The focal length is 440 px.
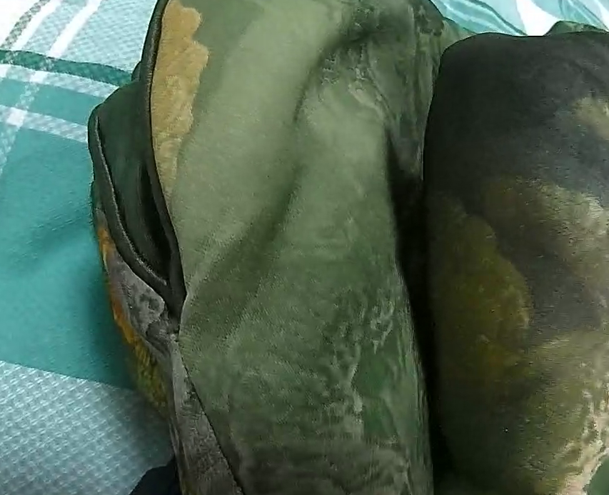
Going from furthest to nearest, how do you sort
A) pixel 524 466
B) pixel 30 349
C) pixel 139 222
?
pixel 30 349
pixel 139 222
pixel 524 466

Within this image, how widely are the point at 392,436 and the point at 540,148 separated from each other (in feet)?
0.16

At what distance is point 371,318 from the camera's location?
0.07 m

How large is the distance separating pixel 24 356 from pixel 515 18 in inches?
14.20

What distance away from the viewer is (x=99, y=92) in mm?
137

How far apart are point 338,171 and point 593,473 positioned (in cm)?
6.5

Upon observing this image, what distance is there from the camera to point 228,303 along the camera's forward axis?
2.54 inches

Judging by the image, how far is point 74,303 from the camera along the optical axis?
11.3 centimetres

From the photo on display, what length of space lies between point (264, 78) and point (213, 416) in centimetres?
5.3

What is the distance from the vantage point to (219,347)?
0.210 feet

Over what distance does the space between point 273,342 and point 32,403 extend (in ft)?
0.27

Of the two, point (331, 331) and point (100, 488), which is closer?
point (331, 331)

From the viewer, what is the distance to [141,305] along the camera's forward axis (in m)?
0.08

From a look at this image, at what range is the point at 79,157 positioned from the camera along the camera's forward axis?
127 mm

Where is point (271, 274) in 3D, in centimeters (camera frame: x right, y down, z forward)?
(-0.5, 0.4, 6.6)

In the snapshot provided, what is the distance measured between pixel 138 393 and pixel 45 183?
7.0 centimetres

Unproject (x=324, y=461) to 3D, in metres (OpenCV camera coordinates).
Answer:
(0.002, 0.031, 0.059)

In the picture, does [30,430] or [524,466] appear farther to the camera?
[30,430]

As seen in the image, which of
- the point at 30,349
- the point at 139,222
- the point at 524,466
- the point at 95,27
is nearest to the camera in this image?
the point at 524,466

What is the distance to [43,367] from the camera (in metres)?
0.10

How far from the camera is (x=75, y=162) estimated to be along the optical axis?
126mm

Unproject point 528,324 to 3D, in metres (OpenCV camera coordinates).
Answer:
(0.033, 0.011, 0.058)

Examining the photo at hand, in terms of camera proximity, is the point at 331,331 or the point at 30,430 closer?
the point at 331,331
